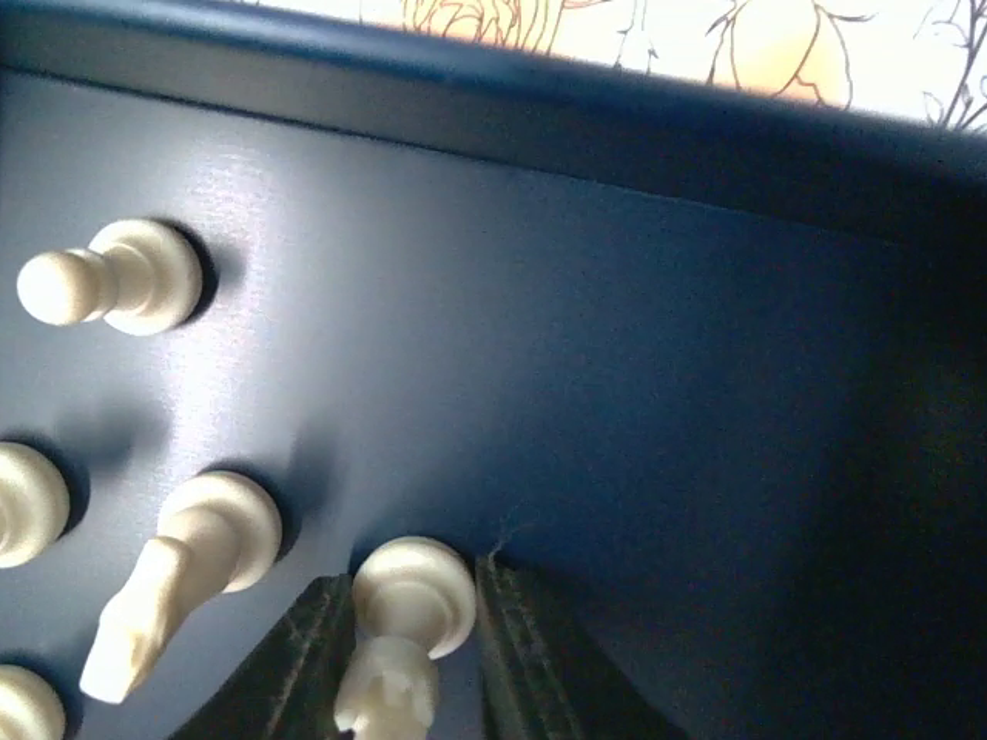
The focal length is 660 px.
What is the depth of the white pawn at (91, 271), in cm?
8.3
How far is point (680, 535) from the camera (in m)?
0.09
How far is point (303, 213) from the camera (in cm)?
9.0
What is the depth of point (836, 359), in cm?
8.4
